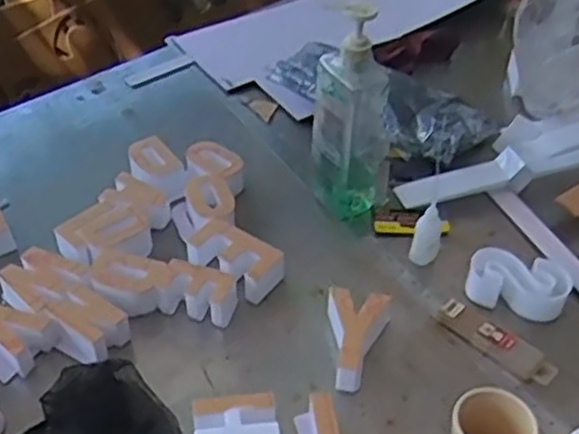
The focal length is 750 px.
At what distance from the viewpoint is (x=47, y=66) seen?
6.568ft

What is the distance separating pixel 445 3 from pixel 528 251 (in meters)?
0.851

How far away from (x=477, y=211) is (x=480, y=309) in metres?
0.176

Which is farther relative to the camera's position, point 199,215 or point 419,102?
point 419,102

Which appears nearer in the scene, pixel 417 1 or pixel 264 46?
pixel 264 46

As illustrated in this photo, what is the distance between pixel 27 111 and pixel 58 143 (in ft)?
0.371

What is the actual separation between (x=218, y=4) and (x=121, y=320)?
181.4cm

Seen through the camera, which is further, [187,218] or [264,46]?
[264,46]

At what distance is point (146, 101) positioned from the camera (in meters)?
1.245

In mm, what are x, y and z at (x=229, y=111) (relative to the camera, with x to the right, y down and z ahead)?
(-99, -174, 1236)

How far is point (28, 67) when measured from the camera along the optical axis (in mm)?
1966

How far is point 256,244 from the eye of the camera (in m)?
0.930

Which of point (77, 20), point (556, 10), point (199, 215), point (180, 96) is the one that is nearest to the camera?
point (199, 215)

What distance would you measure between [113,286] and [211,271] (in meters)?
0.116

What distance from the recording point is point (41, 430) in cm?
75.9

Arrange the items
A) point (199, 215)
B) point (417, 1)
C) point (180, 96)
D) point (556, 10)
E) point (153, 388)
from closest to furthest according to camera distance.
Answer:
point (153, 388)
point (199, 215)
point (556, 10)
point (180, 96)
point (417, 1)

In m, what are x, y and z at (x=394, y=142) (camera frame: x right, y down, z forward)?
(0.152, -0.108, 1.111)

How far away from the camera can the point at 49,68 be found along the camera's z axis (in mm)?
2006

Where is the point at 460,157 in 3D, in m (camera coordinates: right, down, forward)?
(0.252, -0.088, 1.126)

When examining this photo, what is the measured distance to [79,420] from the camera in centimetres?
76.2

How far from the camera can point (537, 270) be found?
0.909m

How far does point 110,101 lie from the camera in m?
1.238

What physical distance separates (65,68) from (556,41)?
134.5cm
